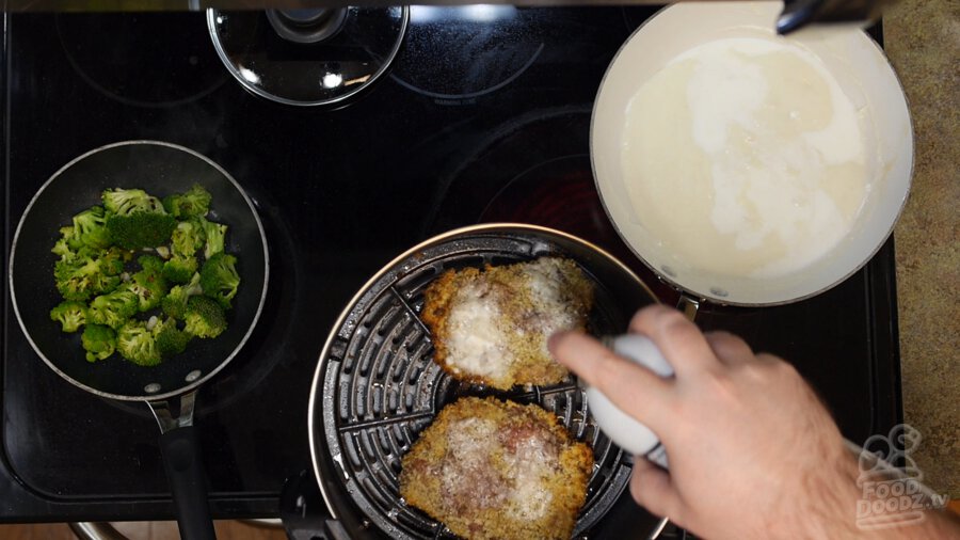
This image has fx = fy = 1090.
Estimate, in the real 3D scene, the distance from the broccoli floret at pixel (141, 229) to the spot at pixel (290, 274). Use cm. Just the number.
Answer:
12
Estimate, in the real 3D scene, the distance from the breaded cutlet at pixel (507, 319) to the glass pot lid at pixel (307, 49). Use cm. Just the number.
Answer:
28
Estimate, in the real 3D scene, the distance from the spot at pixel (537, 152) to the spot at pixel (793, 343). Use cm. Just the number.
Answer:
26
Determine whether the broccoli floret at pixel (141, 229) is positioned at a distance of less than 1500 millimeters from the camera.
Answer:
Yes
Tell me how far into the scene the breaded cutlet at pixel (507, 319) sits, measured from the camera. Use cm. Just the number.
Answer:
83
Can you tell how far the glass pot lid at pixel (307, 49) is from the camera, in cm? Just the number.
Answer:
89
